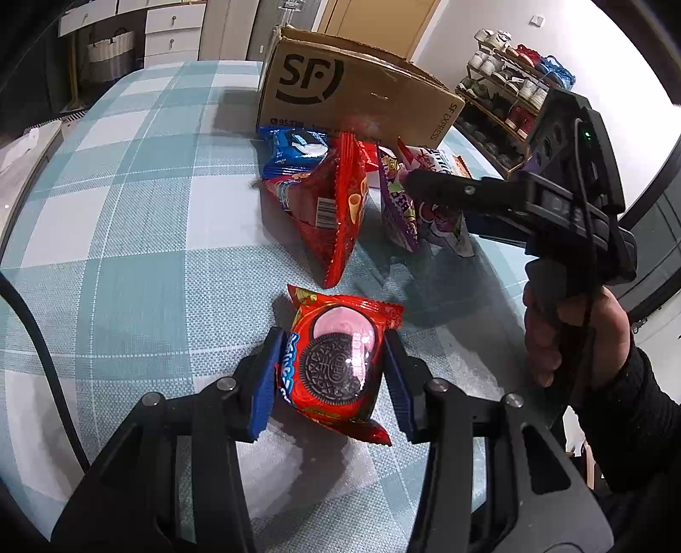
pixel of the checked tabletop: 127,255
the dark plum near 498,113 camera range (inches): Not visible.
